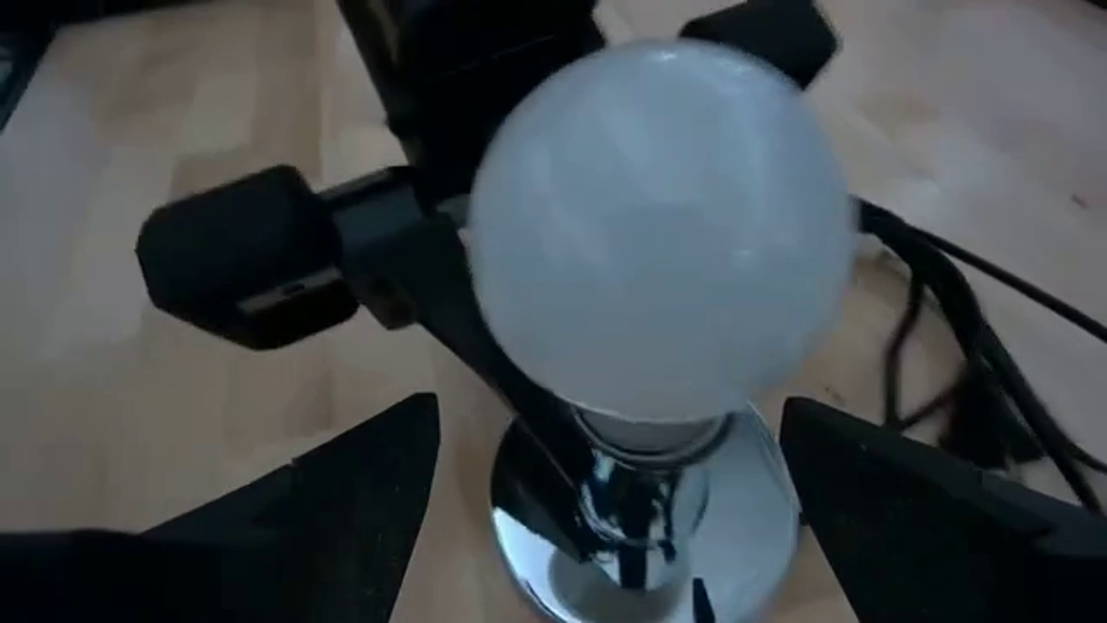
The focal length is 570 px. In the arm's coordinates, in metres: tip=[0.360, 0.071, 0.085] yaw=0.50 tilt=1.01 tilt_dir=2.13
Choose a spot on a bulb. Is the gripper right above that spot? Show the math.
Bulb: at (663, 218)
Spot straight below the gripper: (614, 541)
Offset right in the picture ≈ 0.008 m
Offset up in the picture ≈ 0.004 m
Picture right, in the arm's axes = (cos(yaw), sin(yaw)) = (cos(0.50), sin(0.50)) = (0.878, 0.479)
Picture up, in the arm's axes = (-sin(yaw), cos(yaw)) = (-0.479, 0.878)
Move = offset right × picture right + offset up × picture up = 0.008 × (0.878, 0.479) + 0.004 × (-0.479, 0.878) = (0.005, 0.007) m
New position = tip + move = (0.360, 0.071) + (0.005, 0.007) = (0.365, 0.078) m
Length of the move = √(0.005² + 0.007²) = 0.009 m
Lined up (within 0.02 m)? 0.009 < 0.02, so yes
